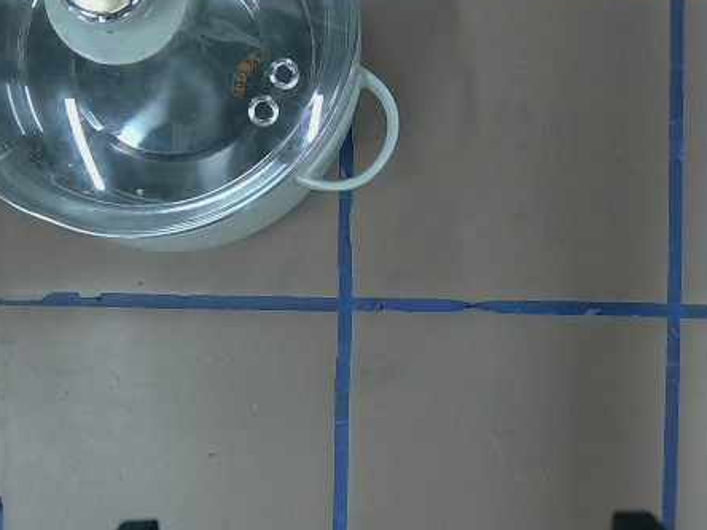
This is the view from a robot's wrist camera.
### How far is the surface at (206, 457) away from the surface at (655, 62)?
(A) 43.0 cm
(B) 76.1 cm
(A)

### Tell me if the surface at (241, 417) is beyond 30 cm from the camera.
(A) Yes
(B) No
(A)

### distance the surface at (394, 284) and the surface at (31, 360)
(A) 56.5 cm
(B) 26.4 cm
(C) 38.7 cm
(B)

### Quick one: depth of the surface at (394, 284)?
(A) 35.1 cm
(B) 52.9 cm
(B)

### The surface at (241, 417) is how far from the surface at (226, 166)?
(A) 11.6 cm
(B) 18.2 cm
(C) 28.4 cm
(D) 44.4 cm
(B)

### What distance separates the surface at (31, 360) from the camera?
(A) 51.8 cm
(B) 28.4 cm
(A)

